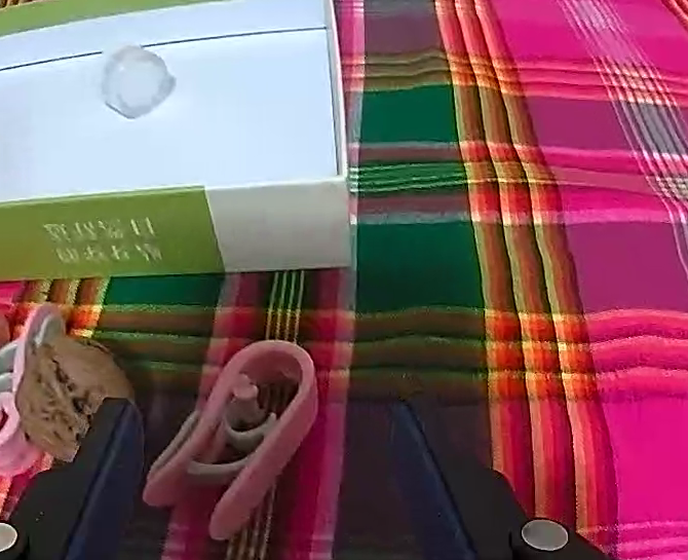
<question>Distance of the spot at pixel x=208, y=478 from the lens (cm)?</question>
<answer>13.6</answer>
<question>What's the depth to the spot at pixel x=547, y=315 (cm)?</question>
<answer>17.4</answer>
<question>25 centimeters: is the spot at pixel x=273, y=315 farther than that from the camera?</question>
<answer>nope</answer>
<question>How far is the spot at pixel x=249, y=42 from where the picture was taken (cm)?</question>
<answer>27.2</answer>
